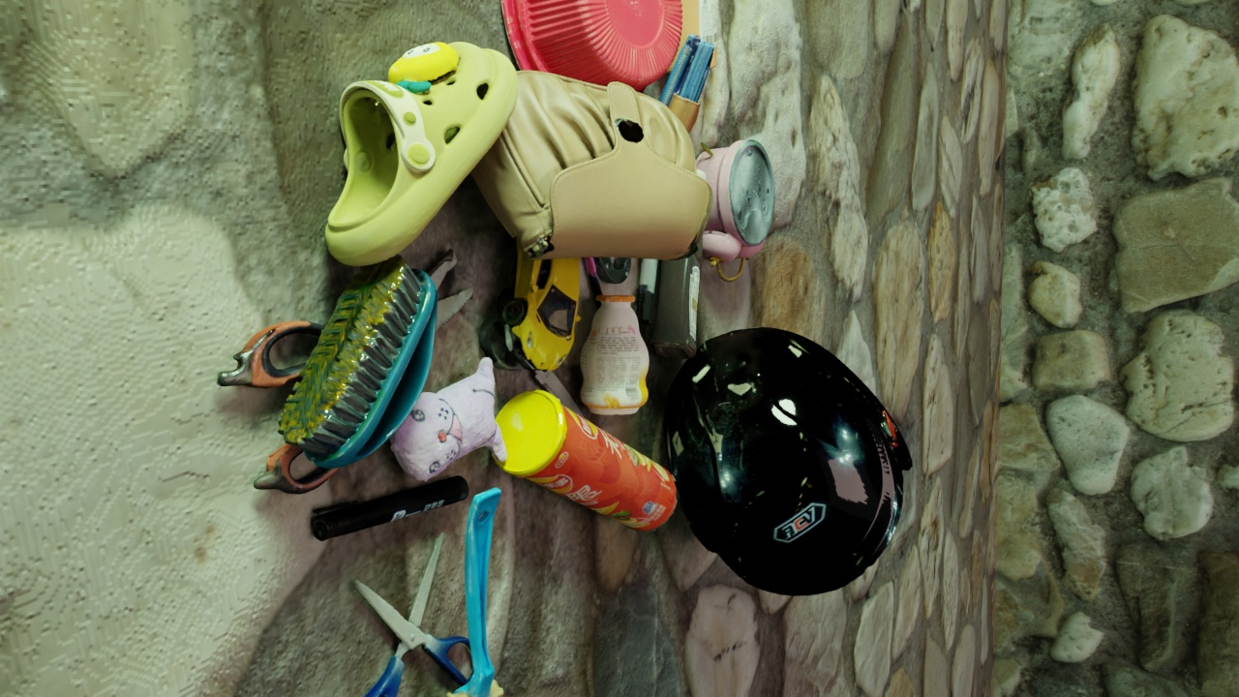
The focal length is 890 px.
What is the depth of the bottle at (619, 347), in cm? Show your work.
Edge pixels: (614, 294), (614, 415)
True span across the view ≈ 11.1 cm
Apparent span = 415 - 294 = 121 px
Depth = focal length · true span / apparent span = 890 · 11.1 / 121 = 81.6 cm
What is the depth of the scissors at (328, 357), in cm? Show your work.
Edge pixels: (223, 386), (452, 251)
True span across the view ≈ 18.0 cm
Apparent span = √((452 - 223)² + (386 - 251)²) = 266 px
Depth = focal length · true span / apparent span = 890 · 18.0 / 266 = 60.2 cm
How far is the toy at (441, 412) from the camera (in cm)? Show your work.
Edge pixels: (390, 438), (495, 411)
True span across the view ≈ 8.0 cm
Apparent span = √((495 - 390)² + (438 - 411)²) = 108 px
Depth = focal length · true span / apparent span = 890 · 8.0 / 108 = 65.9 cm
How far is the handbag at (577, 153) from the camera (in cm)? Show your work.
Edge pixels: (473, 179), (706, 181)
True span across the view ≈ 18.3 cm
Apparent span = √((706 - 473)² + (181 - 179)²) = 233 px
Depth = focal length · true span / apparent span = 890 · 18.3 / 233 = 69.9 cm
